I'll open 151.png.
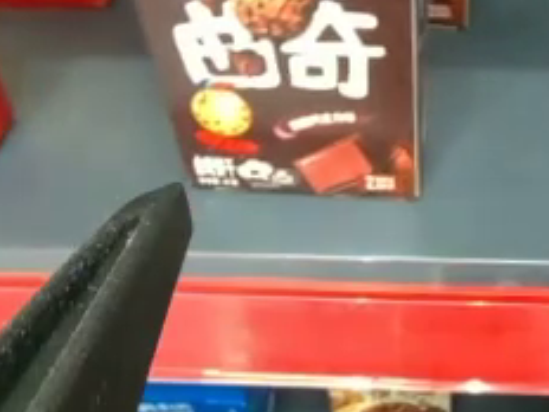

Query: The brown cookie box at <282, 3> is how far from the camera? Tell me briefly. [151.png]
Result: I'd say 0.26 metres.
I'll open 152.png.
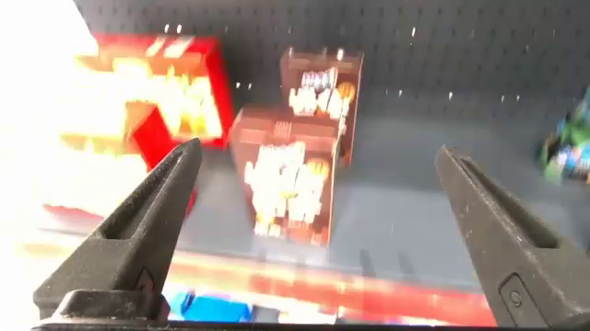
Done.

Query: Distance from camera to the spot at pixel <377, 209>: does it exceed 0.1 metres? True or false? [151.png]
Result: True
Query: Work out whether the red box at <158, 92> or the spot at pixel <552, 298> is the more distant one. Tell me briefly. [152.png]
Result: I think the red box at <158, 92>.
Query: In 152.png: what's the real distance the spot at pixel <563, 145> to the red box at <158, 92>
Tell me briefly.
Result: Best guess: 0.54 metres.
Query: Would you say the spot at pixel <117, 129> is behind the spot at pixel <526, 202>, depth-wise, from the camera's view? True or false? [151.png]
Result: True
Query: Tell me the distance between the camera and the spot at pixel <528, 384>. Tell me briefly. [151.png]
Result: 0.27 metres.
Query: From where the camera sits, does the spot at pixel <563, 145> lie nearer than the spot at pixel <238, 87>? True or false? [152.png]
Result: True
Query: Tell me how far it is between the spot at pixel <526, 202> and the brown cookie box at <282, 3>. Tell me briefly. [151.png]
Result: About 0.12 metres apart.
